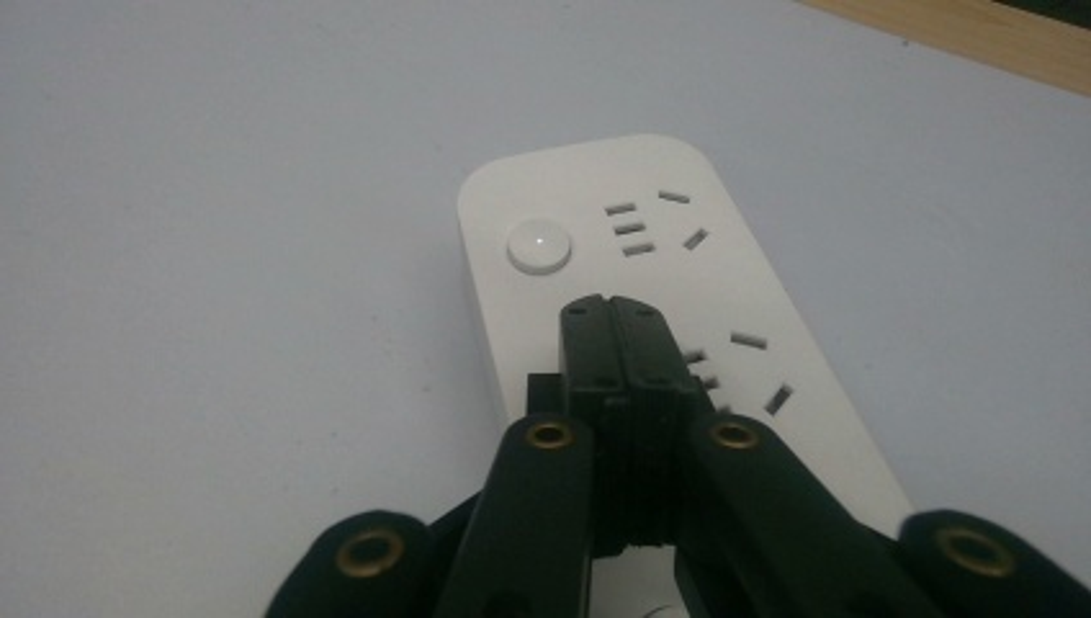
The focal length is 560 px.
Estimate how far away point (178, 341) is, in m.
0.147
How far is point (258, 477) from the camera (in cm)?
13.0
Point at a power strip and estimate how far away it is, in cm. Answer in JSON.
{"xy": [600, 217], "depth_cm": 13.3}
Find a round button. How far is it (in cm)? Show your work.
Pixel: (539, 240)
Endpoints: (508, 247), (569, 247)
Size in the image = 569 - 508 = 61 px
True size: about 1.4 cm
Depth = focal length * true size / size in the image = 560 * 1.4 / 61 = 12.9 cm
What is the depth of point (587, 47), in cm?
22.1
